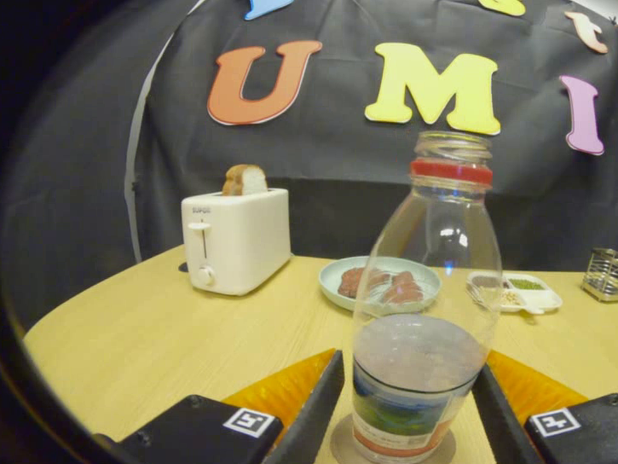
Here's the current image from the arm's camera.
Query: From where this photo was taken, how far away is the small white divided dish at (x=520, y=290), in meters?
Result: 0.368 meters, roughly.
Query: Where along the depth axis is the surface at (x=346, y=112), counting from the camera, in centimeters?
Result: Close to 60.1 centimeters.
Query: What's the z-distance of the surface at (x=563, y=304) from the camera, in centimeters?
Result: Around 31.7 centimeters.
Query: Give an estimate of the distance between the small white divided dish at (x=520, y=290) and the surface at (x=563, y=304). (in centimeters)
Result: I get 9.1 centimeters.
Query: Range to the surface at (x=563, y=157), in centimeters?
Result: Roughly 48.5 centimeters.
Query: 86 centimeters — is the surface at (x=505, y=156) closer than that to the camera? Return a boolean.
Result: True
